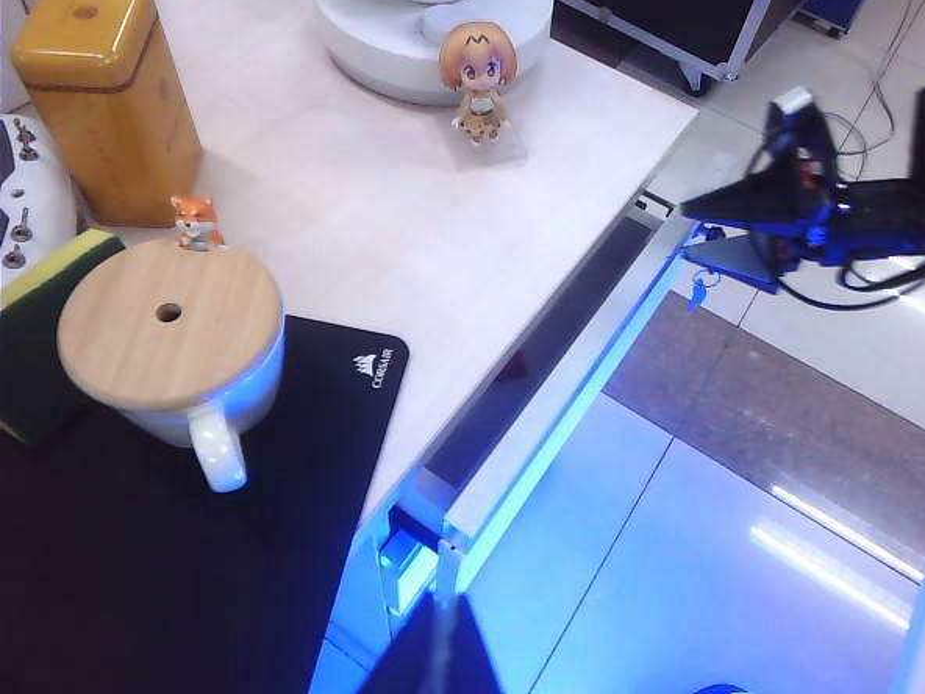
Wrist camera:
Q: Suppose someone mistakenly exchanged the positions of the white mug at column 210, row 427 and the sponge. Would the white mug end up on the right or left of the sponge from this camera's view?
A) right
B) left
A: B
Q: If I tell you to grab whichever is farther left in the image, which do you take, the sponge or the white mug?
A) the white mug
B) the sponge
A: B
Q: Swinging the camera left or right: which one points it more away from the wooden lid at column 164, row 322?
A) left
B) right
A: B
